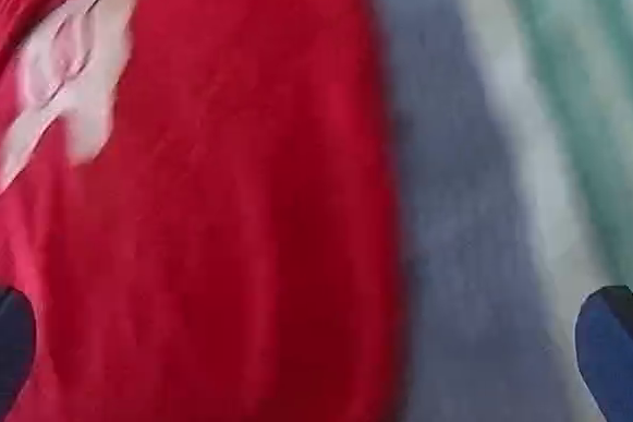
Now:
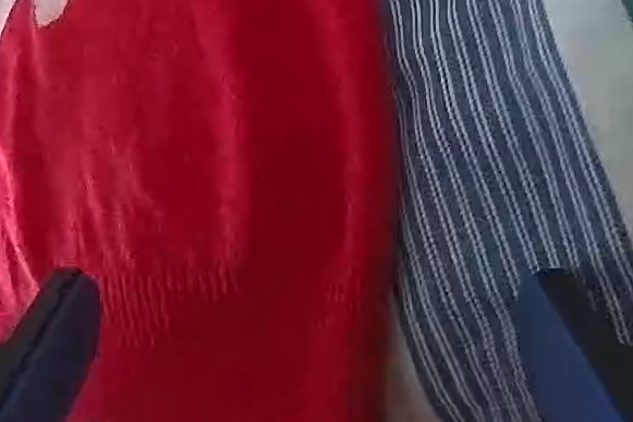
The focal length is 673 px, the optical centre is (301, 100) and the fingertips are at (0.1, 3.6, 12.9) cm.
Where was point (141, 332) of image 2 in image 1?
out of view
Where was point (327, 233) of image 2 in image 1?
[339, 389]
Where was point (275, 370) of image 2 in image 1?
out of view
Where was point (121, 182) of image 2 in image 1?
[152, 322]
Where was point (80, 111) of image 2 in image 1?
[114, 249]
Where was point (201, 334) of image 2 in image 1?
out of view
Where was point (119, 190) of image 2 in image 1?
[149, 328]
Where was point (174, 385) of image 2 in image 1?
out of view
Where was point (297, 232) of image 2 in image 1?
[313, 386]
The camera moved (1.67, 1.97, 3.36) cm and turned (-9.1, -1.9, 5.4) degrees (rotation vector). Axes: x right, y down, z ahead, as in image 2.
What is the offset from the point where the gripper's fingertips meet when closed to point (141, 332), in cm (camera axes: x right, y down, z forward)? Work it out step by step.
Same point in image 1: out of view, so can't triangulate
Depth by eye: about 18.5 cm
Right of the camera: about -4.7 cm
Down from the camera: about 6.8 cm
Offset = (right, down, depth) - fingertips = (-4.7, 6.8, 18.5) - (0.1, 3.6, 12.9) = (-4.8, 3.2, 5.6) cm
Between the fingers? no
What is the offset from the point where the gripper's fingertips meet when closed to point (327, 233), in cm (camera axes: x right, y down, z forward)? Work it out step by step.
Same point in image 1: (339, 389)
Lens distortion: significant, but it mostly cancels in the depth
Corrected for the turn = (339, 389) rotated by (9.1, 1.9, -5.4) degrees = (380, 265)
Parallax in x = 380 - 327 = 53 px
Pixels from centre = 380 - 301 = 79 px
Depth = (focal length * move right - pixels from centre * move ahead) / parallax = (673 * 1.67 - 79 * 3.36) / 53 = (1123.91 - 265.44) / 53 = 858.47 / 53 = 16.2 cm
Right of the camera = (x - centre x) * depth / focal length = (327 - 301) * 16.2 / 673 = 0.6 cm
Down from the camera = (y - centre y) * depth / focal length = (233 - 100) * 16.2 / 673 = 3.2 cm
Offset = (right, down, depth) - fingertips = (0.6, 3.2, 16.2) - (0.1, 3.6, 12.9) = (0.5, -0.4, 3.3) cm
Between the fingers? no
